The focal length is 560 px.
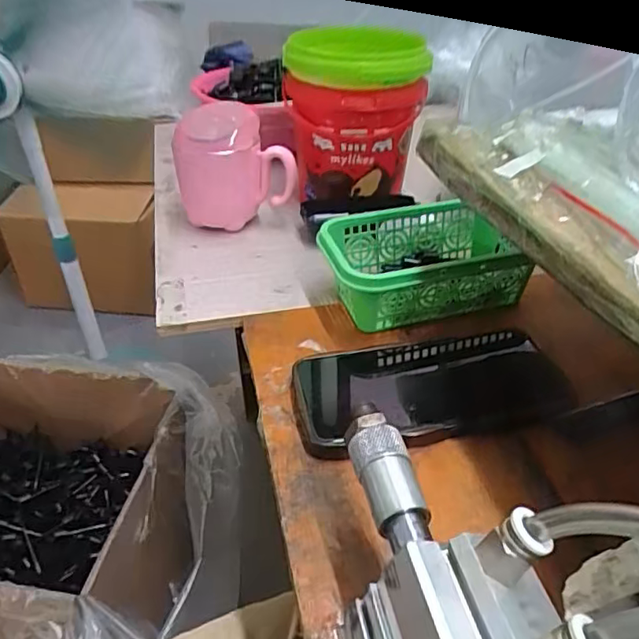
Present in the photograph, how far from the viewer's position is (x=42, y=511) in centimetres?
74.9

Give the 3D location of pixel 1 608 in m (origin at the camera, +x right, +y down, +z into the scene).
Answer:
(-0.298, 0.271, 0.522)

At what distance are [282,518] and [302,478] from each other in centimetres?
2.8

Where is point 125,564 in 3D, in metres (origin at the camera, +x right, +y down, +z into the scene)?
(-0.209, 0.265, 0.602)

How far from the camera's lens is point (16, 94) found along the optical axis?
32.48 inches

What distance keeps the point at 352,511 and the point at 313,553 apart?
1.21 inches

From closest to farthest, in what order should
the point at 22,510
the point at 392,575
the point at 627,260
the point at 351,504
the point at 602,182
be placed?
the point at 392,575
the point at 627,260
the point at 602,182
the point at 351,504
the point at 22,510

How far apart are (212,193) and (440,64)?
1.588 feet

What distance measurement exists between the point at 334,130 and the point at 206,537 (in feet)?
1.37

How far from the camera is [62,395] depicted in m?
0.78

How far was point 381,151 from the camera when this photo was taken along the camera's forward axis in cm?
51.7

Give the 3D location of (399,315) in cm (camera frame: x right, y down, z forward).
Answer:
(5.8, -0.3, 40.5)

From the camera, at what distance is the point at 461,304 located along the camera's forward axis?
1.361ft

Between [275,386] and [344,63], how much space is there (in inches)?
11.79

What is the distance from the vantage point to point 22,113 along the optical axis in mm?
883

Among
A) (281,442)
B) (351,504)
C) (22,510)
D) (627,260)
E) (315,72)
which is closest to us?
(627,260)

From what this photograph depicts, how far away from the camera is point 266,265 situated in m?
0.49

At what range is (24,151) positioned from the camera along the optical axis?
3.106 ft

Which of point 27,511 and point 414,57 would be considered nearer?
point 414,57

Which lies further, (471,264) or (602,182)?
(471,264)

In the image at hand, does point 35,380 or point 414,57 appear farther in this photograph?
point 35,380

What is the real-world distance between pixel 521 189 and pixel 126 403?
2.095 feet

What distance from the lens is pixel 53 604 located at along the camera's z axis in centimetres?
51.9
